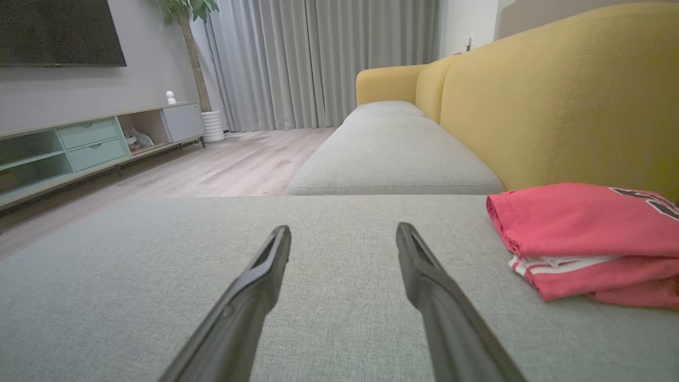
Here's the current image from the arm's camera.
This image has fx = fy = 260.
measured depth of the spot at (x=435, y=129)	1.1 metres
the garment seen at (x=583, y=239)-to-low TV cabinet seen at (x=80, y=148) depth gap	1.5 metres
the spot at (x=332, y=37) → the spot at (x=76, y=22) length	2.6 metres
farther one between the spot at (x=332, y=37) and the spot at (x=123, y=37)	the spot at (x=332, y=37)
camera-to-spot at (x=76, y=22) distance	1.9 metres
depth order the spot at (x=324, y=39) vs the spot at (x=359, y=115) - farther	the spot at (x=324, y=39)
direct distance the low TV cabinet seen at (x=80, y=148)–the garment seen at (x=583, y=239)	2.6 metres
